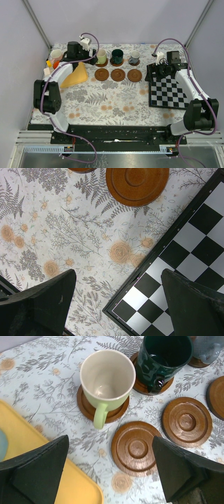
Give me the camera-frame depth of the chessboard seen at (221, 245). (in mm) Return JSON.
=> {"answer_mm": 231}
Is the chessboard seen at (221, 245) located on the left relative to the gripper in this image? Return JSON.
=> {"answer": false}
